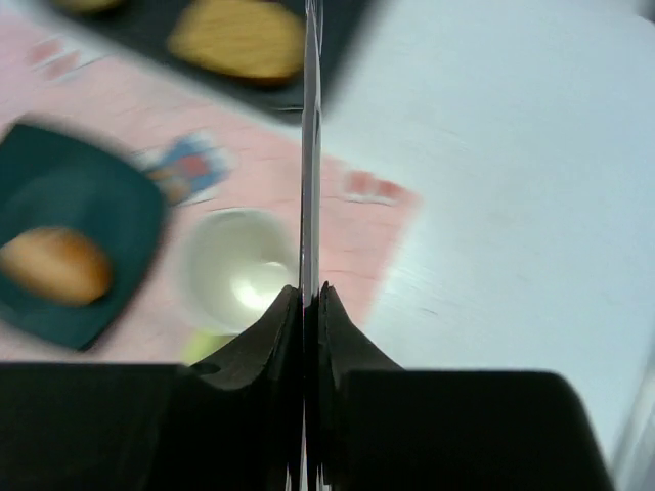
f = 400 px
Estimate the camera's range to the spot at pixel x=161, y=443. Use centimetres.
3.3
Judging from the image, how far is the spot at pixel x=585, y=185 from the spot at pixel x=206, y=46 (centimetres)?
38.4
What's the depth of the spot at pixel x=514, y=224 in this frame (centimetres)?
37.2
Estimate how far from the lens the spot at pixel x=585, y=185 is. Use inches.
14.8
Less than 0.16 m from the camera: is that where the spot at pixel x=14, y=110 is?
no
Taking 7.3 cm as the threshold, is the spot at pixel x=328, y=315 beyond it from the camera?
yes
